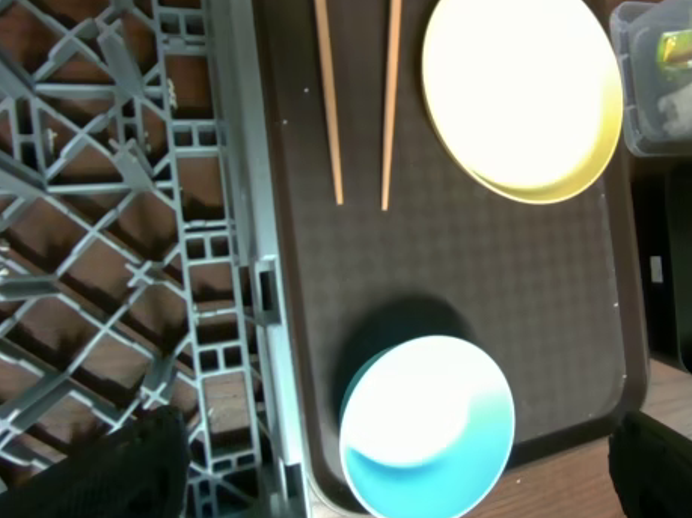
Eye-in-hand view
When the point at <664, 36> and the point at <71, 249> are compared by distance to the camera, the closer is the point at <71, 249>.
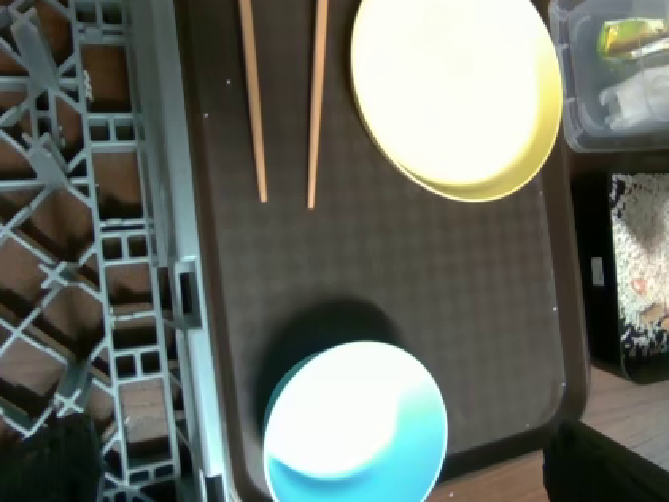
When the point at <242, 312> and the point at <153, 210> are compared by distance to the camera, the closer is the point at <153, 210>.
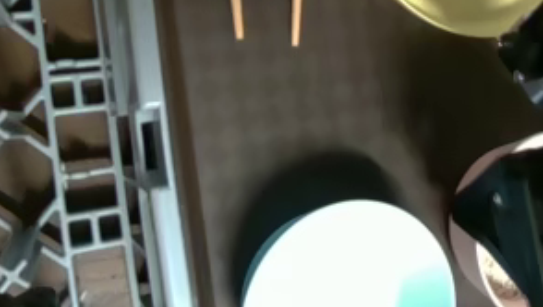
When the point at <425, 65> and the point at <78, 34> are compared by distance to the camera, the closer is the point at <78, 34>.
